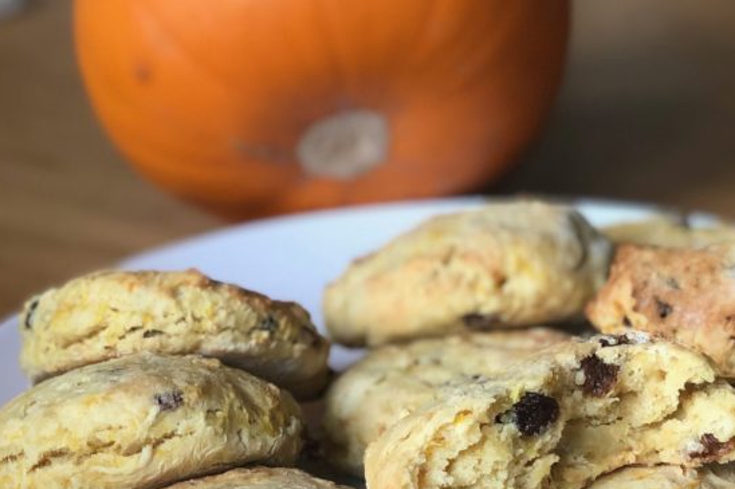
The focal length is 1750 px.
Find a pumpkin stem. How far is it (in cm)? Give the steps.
Position in the image: (344, 145)
Edge pixels: (297, 158), (386, 131)
Span in the image = sqrt((386 - 297)^2 + (158 - 131)^2) = 93 px
Physical span: about 2.7 cm
Distance = focal length * physical span / span in the image = 1750 * 2.7 / 93 = 50.8 cm
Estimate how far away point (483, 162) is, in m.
0.516
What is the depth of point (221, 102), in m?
0.478
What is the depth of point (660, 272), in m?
0.358
